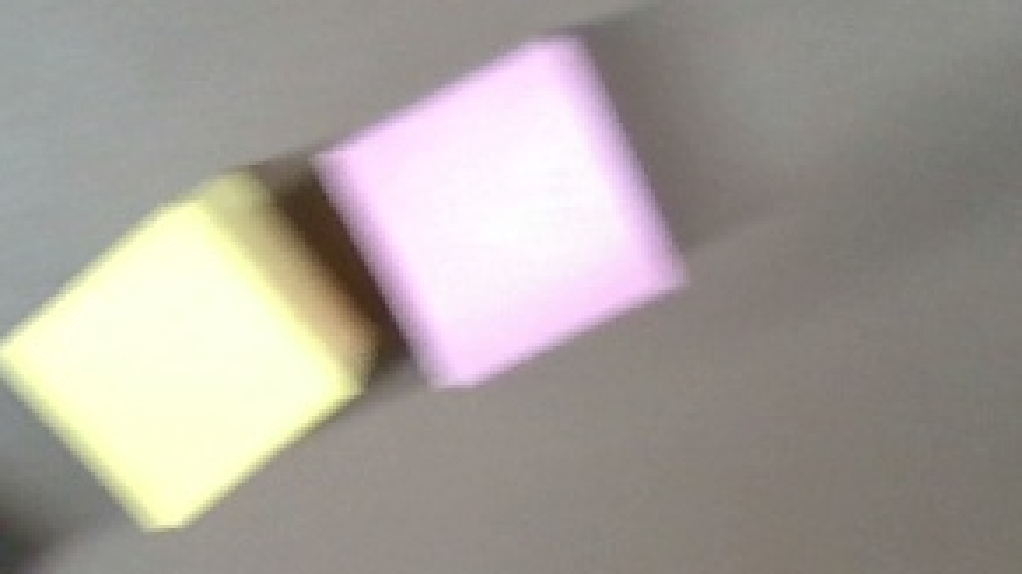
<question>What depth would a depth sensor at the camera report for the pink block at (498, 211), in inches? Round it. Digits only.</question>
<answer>12</answer>
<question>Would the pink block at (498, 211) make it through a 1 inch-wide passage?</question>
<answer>no</answer>
